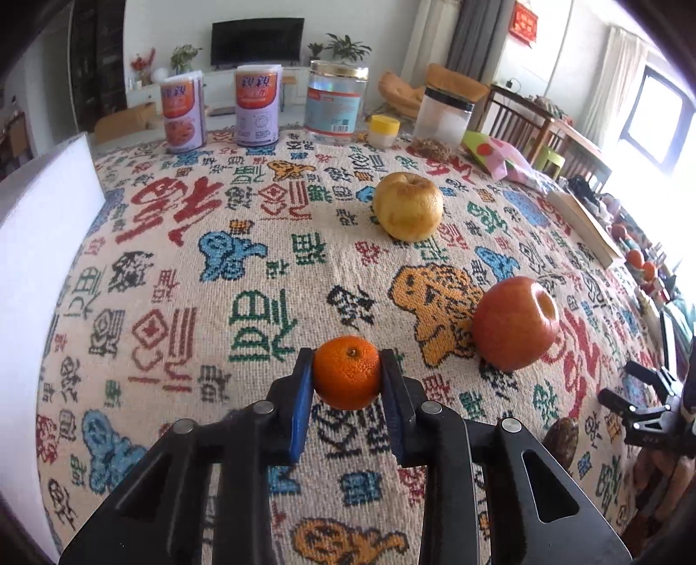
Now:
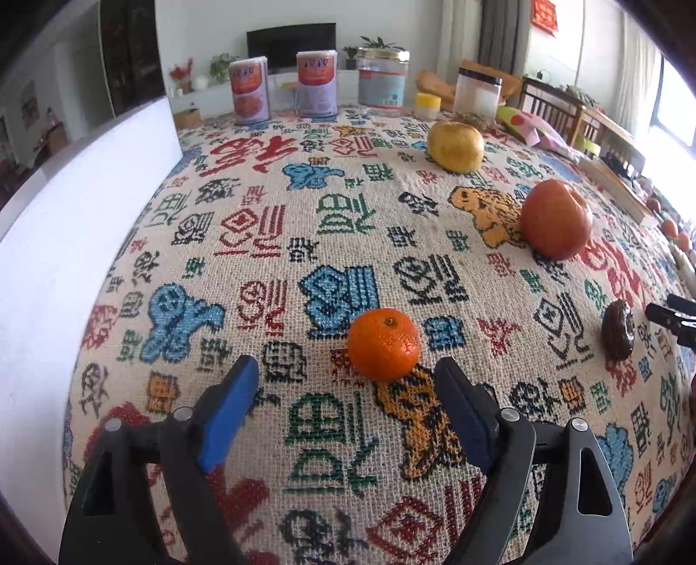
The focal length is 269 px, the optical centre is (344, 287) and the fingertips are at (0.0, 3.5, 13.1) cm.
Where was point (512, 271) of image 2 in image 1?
[450, 399]
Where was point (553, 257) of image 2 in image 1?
[504, 367]
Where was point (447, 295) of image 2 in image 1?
[368, 446]
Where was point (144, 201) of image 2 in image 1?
[63, 276]
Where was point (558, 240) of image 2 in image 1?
[515, 353]
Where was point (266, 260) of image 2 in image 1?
[178, 396]
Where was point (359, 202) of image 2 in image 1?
[279, 305]
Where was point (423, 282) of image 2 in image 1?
[343, 431]
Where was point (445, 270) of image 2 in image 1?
[370, 412]
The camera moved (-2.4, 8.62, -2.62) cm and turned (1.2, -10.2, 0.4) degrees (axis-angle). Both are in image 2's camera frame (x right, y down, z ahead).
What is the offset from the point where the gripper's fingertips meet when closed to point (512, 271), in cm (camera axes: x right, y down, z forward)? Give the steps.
Same point in image 1: (450, 399)
Lens distortion: too large to triangulate
Depth ≈ 16.5 cm
Right of the camera ≈ 12.0 cm
Down from the camera ≈ -1.1 cm
Offset = (right, down, depth) - fingertips = (12.0, -1.1, 16.5) - (0.0, 3.5, 13.1) = (12.0, -4.6, 3.4) cm
Would closing now pinch that exact spot? no
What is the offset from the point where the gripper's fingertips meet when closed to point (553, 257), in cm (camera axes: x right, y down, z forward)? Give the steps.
Same point in image 1: (504, 367)
Lens distortion: too large to triangulate
Depth ≈ 16.7 cm
Right of the camera ≈ 16.8 cm
Down from the camera ≈ -2.5 cm
Offset = (right, down, depth) - fingertips = (16.8, -2.5, 16.7) - (0.0, 3.5, 13.1) = (16.8, -6.0, 3.6) cm
Would closing now pinch that exact spot? no
